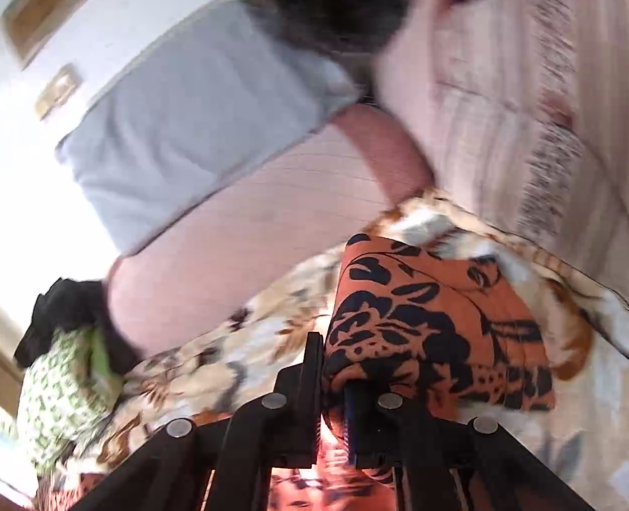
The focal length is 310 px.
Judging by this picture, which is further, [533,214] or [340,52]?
[340,52]

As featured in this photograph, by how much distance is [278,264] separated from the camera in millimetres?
534

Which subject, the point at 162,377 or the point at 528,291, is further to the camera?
the point at 162,377

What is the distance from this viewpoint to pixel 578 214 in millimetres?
242

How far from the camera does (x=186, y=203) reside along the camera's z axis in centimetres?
59.3

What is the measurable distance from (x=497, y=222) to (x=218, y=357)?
496 millimetres

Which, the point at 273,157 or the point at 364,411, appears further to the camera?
the point at 273,157

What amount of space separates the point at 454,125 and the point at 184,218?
53.5 cm

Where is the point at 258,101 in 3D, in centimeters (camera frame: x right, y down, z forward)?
(-11.2, -30.0, 54.2)

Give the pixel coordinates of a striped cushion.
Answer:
(588, 105)

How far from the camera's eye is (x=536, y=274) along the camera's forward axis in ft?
1.002

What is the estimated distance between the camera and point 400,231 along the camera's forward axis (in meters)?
0.484

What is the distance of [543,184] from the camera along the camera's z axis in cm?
27.6

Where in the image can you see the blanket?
(623,446)

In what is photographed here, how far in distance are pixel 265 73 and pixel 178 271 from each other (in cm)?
42.1

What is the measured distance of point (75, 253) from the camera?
0.749 m

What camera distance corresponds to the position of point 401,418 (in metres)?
0.064

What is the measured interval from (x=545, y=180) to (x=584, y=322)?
16.5 centimetres

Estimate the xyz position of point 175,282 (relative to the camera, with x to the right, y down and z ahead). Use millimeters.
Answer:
(-268, 52, 553)
